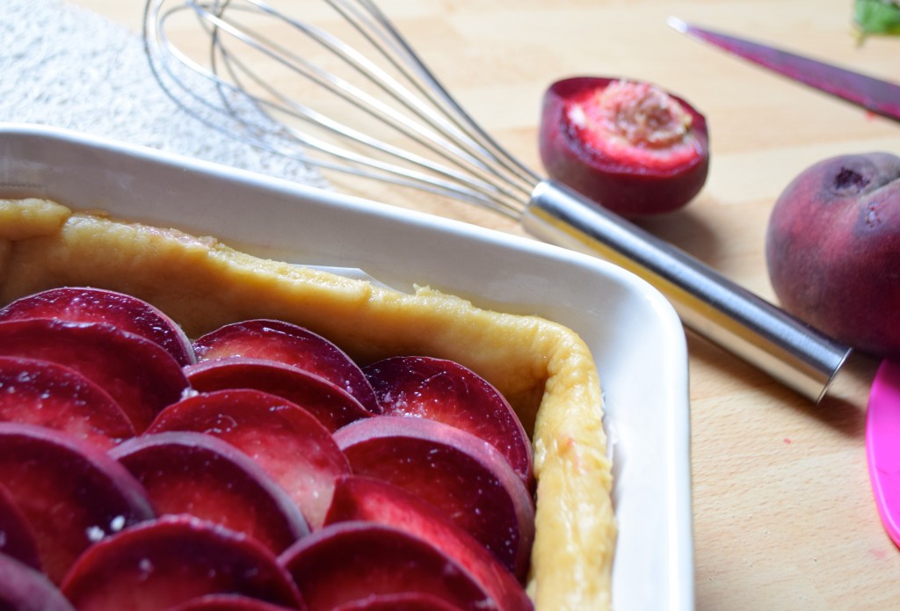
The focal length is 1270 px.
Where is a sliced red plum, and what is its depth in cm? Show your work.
Location: (267, 441)
Endpoints: (186, 397), (336, 477)
Size in the image = √((336 − 186)² + (477 − 397)²) = 170 px
True size ≈ 4.2 cm
Distance = focal length × true size ÷ size in the image = 1270 × 4.2 ÷ 170 = 31.4 cm
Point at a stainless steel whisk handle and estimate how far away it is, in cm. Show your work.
Location: (692, 291)
Endpoints: (533, 193), (832, 377)
Size in the image = √((832 − 533)² + (377 − 193)²) = 351 px
True size ≈ 12.0 cm
Distance = focal length × true size ÷ size in the image = 1270 × 12.0 ÷ 351 = 43.4 cm
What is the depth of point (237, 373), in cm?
33.3
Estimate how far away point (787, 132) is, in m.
0.566
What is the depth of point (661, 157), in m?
0.487
